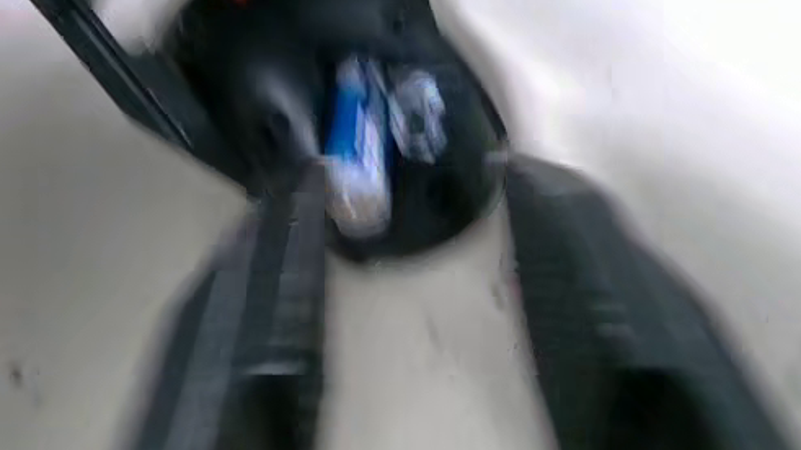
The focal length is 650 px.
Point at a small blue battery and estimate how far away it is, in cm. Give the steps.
Position in the image: (359, 136)
Edges: (355, 57), (359, 237)
Size in the image = √((359 - 355)² + (237 - 57)²) = 180 px
True size ≈ 4.3 cm
Distance from the camera = focal length × true size / size in the image = 650 × 4.3 / 180 = 15.5 cm
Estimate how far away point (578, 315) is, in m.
0.067
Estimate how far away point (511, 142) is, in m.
0.166
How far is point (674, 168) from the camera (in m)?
0.152
